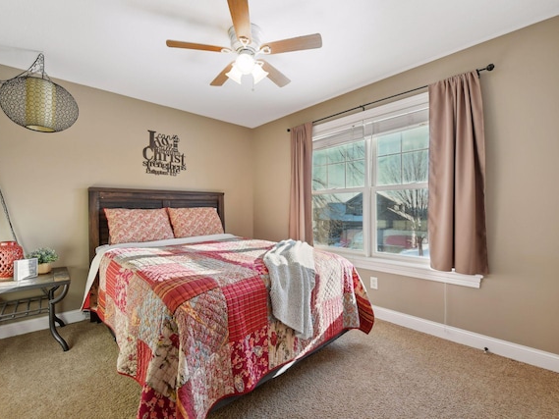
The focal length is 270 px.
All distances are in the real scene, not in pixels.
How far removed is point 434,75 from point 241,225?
9.89ft

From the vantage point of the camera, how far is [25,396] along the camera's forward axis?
1541mm

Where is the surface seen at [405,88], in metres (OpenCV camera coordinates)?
(1.21, -1.17, 2.63)

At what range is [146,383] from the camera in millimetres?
1100

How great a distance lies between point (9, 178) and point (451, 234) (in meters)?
3.93

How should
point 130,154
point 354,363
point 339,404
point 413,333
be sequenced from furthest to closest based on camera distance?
point 130,154, point 413,333, point 354,363, point 339,404

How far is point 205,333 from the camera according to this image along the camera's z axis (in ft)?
4.06

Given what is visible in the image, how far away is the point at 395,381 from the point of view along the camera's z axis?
1.79 m

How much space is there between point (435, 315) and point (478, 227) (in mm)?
868

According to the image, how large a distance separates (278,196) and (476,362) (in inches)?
107

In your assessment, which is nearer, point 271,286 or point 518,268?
point 271,286

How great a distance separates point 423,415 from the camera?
1496 mm

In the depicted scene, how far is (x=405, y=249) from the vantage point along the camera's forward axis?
2729 millimetres

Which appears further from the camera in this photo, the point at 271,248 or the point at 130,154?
the point at 130,154

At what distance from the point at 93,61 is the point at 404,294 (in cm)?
361

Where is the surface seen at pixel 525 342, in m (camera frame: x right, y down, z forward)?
(1.81, 0.99, 2.05)

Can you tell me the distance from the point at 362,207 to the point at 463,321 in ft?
4.44

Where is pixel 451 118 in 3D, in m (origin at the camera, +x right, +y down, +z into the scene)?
(1.42, -0.76, 2.28)

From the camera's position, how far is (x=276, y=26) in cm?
195

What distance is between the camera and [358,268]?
9.79 ft

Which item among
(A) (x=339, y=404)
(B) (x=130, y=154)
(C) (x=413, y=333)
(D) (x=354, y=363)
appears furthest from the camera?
(B) (x=130, y=154)

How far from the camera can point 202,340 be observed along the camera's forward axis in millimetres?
1225
